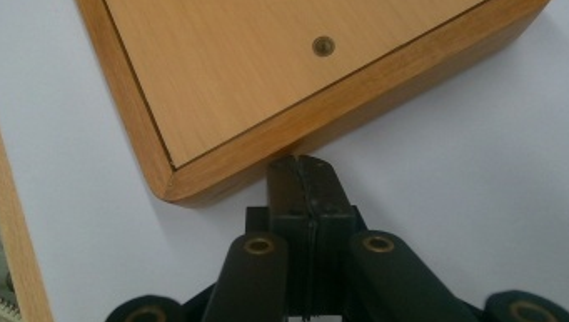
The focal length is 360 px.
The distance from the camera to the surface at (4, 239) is 0.152 meters.
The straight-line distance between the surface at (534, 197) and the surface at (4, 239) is 0.202 meters.
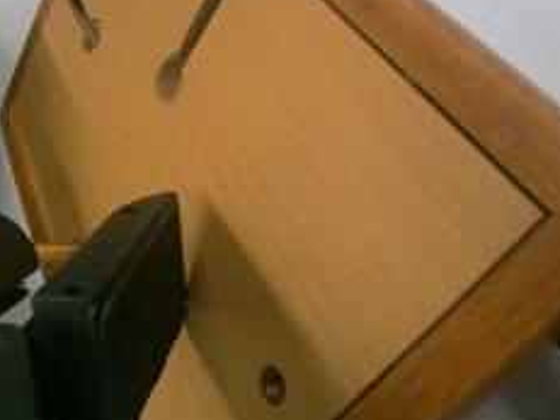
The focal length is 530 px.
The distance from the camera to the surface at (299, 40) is 0.104 meters.
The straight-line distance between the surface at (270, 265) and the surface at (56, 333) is 0.048 meters.
